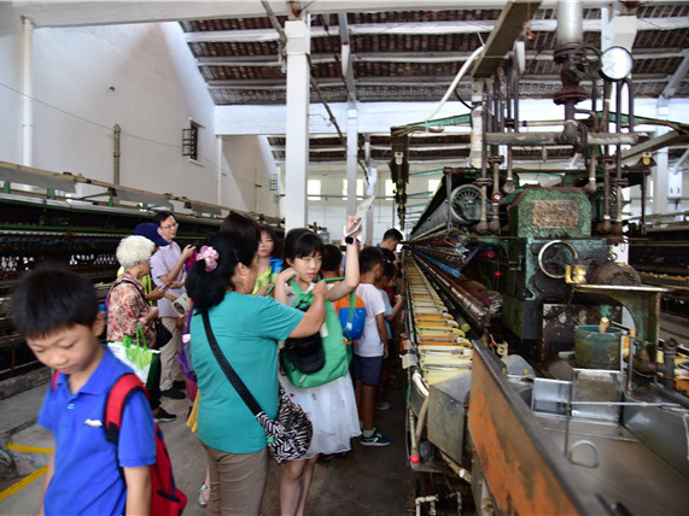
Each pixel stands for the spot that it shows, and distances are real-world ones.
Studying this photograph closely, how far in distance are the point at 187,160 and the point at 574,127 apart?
432 inches

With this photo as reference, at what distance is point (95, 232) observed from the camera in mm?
5469

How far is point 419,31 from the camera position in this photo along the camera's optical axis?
10125mm

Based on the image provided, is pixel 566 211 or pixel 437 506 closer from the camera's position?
pixel 437 506

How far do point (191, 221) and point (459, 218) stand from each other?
5.13 m

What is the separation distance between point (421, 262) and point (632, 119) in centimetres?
954

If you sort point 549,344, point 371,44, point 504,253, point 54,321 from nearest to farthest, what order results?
point 54,321 → point 549,344 → point 504,253 → point 371,44

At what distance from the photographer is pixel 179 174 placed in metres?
11.5

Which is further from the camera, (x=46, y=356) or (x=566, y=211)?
(x=566, y=211)

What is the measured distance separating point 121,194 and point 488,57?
5.09 meters

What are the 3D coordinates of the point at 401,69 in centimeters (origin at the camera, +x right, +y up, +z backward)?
(159, 530, -1219)

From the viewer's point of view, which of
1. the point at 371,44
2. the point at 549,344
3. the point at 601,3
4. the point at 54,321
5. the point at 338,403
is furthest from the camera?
the point at 371,44

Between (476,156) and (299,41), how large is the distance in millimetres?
3625

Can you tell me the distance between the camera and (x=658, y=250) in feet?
27.2

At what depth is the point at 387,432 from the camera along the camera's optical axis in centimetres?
365

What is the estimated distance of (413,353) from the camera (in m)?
2.79

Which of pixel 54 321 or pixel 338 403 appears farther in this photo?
pixel 338 403

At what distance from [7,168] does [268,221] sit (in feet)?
24.7

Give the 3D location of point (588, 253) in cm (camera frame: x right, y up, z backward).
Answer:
(163, 3, -293)

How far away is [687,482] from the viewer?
1400mm

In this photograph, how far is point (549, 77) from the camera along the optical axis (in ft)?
35.3

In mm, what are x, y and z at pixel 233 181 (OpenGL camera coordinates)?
(-3861, 2661, -14952)

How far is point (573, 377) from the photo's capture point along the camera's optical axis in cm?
175
